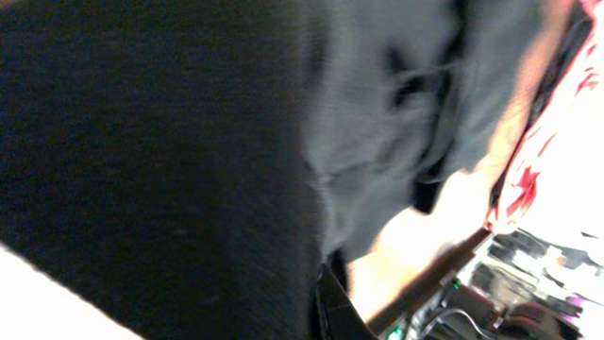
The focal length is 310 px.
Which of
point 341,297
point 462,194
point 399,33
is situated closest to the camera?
point 341,297

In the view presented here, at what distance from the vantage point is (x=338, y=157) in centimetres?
19.8

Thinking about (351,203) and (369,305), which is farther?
(369,305)

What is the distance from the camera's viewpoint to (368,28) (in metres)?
0.181

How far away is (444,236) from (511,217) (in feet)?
0.689

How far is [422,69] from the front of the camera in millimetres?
227

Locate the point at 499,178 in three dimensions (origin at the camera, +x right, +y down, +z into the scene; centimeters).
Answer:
(34.9, 1.5, 54.4)

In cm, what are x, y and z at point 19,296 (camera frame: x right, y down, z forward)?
(-10.8, 4.8, 11.5)

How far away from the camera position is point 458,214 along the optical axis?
46.0 cm

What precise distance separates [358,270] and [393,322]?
12.7cm

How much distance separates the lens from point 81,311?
0.134 meters

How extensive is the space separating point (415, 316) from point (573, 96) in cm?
50.8

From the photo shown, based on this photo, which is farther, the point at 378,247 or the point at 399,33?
the point at 378,247

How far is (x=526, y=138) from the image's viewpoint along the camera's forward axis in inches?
21.00

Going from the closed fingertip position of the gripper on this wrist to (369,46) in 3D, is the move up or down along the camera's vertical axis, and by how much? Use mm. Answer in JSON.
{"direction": "up", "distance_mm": 109}

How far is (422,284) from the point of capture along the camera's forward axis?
43.4cm

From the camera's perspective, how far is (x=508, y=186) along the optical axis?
1.783 feet

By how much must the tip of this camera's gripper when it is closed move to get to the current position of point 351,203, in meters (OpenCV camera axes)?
(0.036, -0.009, 0.132)

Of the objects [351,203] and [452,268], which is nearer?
[351,203]

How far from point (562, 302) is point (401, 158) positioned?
267.8cm

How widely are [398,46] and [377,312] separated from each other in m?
0.307

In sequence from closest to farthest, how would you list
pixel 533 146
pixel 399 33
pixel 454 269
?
pixel 399 33, pixel 454 269, pixel 533 146

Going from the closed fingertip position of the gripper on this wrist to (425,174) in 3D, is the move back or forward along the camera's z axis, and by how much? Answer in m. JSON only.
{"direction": "forward", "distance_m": 0.196}

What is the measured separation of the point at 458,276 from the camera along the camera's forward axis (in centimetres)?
46.6

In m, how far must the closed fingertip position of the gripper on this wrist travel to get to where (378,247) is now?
0.235

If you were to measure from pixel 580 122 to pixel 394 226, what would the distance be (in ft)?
2.158

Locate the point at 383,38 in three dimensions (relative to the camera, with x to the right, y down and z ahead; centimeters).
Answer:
(5.0, -8.4, 19.4)
